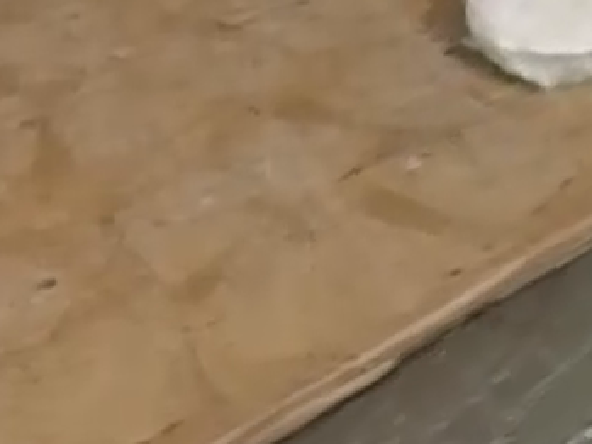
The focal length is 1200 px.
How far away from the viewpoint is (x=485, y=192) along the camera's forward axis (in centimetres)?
45.2

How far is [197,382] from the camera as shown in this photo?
0.410 meters

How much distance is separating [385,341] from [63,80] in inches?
8.18

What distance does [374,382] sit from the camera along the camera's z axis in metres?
0.406

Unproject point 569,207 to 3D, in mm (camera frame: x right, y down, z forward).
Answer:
(101, -5, 441)

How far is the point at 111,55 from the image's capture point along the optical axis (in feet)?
1.772

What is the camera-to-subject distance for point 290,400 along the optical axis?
15.82 inches

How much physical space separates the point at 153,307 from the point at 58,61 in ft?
0.513

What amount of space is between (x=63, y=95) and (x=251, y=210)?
116 mm

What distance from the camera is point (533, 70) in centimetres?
48.1

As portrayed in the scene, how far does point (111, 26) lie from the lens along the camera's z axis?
55.3 centimetres

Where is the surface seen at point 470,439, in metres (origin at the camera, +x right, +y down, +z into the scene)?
(0.057, 0.072, 0.391)

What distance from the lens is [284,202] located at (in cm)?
46.6

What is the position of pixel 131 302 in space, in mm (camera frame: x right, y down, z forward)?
(-59, 29, 442)

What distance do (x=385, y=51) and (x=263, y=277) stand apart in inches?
5.02

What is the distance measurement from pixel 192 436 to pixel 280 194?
112 mm

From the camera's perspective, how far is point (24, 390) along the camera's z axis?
0.418 metres

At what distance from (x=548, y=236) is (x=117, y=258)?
16.0 cm
